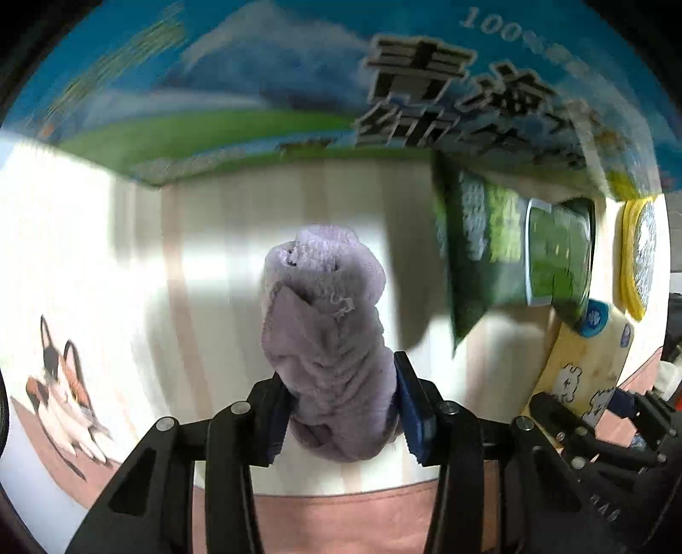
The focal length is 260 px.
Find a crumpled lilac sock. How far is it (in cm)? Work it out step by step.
Pixel: (324, 324)
Endpoints: (263, 351), (384, 338)
Apparent size = √((384 - 263)² + (351 - 338)²) = 122 px
Real size ≈ 4.1 cm
Distance = focal length · real size / apparent size = 260 · 4.1 / 122 = 8.7 cm
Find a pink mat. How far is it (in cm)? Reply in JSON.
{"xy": [341, 512], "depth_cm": 14.9}
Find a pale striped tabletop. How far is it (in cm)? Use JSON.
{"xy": [213, 256], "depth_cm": 13.7}
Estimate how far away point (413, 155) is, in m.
0.127
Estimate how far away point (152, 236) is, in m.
0.135
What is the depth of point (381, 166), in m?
0.134
